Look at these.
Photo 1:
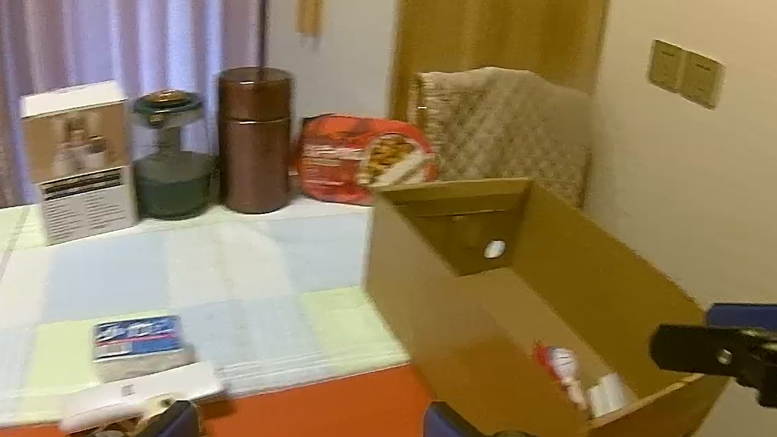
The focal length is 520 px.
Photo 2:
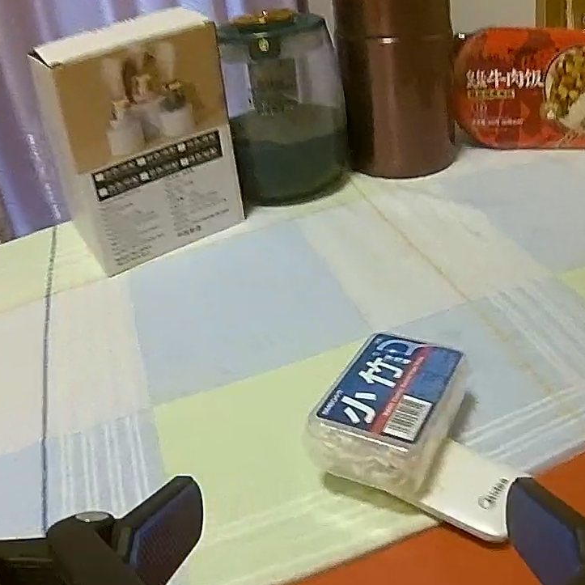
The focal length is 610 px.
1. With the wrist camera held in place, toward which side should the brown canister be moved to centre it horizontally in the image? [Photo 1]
right
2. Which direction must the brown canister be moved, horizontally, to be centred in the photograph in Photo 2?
left
